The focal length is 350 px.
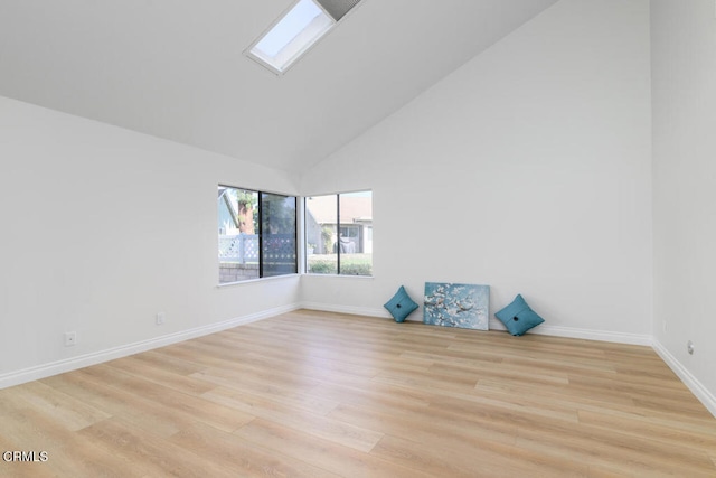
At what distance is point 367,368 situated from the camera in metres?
3.24

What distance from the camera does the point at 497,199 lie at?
15.0 ft

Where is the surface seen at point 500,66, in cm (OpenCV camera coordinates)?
(183, -221, 453)

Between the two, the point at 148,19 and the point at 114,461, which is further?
the point at 148,19

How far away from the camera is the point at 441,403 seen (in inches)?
99.6

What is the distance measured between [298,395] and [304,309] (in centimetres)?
337

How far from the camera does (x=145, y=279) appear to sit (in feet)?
12.7

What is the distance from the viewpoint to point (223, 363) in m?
3.42

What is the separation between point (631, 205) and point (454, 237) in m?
1.97

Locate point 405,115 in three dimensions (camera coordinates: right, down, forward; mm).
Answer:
(699, -1809, 5184)

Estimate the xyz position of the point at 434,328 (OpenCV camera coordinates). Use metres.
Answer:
(1.02, 1.20, 4.71)

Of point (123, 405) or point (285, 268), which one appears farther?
point (285, 268)

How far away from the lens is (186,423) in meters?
2.29

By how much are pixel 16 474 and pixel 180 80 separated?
312cm

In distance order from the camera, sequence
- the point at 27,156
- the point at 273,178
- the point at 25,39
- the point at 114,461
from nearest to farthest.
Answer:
1. the point at 114,461
2. the point at 25,39
3. the point at 27,156
4. the point at 273,178

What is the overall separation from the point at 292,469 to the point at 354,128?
4.52 m

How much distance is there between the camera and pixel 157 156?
3.96 m

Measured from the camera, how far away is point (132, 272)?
3.73m

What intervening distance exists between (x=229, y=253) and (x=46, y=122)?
7.98 ft

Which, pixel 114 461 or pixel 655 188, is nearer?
pixel 114 461

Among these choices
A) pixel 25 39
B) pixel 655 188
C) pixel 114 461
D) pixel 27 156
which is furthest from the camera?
pixel 655 188

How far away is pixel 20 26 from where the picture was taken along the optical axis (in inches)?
95.7

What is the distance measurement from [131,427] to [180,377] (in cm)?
82
